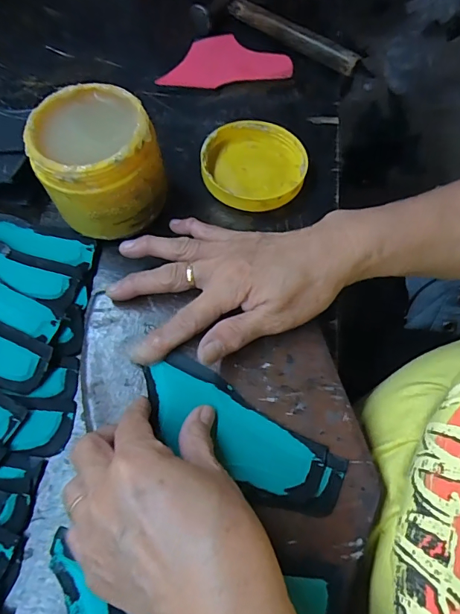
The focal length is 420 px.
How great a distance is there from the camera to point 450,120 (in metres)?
1.38

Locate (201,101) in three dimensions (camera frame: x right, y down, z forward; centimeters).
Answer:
(-3.0, -21.5, 44.4)

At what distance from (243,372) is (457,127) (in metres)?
1.42

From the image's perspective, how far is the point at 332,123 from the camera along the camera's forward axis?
1.379 ft

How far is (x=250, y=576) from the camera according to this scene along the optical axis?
17.0cm

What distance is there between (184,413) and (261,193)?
0.20 metres

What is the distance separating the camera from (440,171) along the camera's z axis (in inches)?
51.21

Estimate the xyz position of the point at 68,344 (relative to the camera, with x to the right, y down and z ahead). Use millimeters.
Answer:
(-123, 29, 324)

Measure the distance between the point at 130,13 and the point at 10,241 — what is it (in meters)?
0.37

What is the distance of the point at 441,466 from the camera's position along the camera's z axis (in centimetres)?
22.9

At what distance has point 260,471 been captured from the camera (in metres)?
0.26

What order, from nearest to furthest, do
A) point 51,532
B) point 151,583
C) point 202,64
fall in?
point 151,583 < point 51,532 < point 202,64

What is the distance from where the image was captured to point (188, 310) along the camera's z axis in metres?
0.29

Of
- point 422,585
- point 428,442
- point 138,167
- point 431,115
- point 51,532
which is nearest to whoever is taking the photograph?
point 422,585

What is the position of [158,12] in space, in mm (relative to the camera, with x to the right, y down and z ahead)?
(-89, -365, 527)

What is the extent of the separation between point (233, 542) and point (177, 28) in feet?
1.77

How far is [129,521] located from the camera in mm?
185

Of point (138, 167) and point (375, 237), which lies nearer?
point (375, 237)

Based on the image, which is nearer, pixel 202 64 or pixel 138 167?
pixel 138 167

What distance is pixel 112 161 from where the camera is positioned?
0.29 meters

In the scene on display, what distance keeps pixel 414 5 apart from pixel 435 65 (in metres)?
0.37

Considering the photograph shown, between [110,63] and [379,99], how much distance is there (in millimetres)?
1214

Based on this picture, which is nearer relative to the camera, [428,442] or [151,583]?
[151,583]
